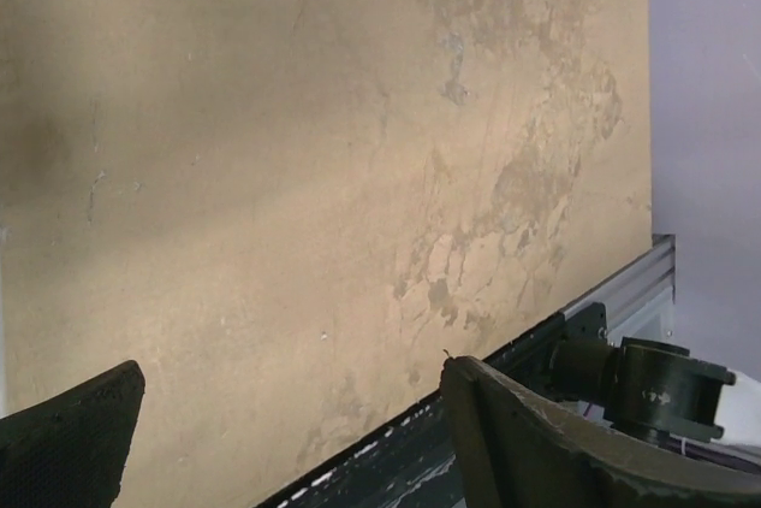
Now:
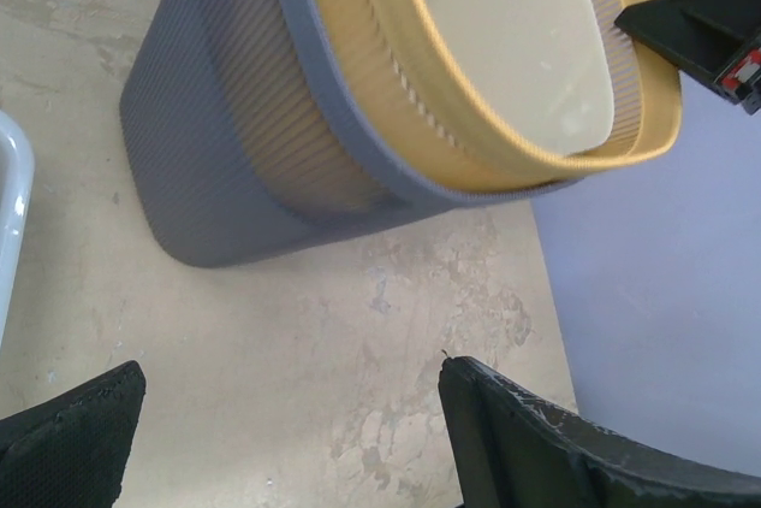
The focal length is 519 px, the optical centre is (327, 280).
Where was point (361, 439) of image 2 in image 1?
[428, 272]
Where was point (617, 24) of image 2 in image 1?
out of view
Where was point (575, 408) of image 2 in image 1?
[648, 210]
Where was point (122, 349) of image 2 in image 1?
[106, 182]
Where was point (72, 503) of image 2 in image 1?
on the gripper
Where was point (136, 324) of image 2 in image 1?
[121, 140]
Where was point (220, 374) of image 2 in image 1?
[253, 206]
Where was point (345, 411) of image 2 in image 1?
[410, 239]
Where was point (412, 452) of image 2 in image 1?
[483, 279]
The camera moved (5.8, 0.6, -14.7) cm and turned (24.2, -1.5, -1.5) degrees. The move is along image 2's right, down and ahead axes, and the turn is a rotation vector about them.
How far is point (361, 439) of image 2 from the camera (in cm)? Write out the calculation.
Same point in image 1: (428, 272)
Lens distortion: small
Corrected for the turn = (428, 272) rotated by (-24.2, 1.5, 1.5) degrees = (449, 508)
Disparity in x = 449 - 361 = 88 px
Pixels from centre = 449 - 327 = 122 px
Depth = (focal length * move right - pixels from centre * move ahead) / disparity = (519 * 5.8 - 122 * (-14.7)) / 88 = (3010.2 - (-1793.4)) / 88 = 4803.6 / 88 = 54.6 cm
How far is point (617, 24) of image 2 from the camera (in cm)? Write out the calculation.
Same point in image 1: out of view, so can't triangulate
Depth ~ 32.2 cm
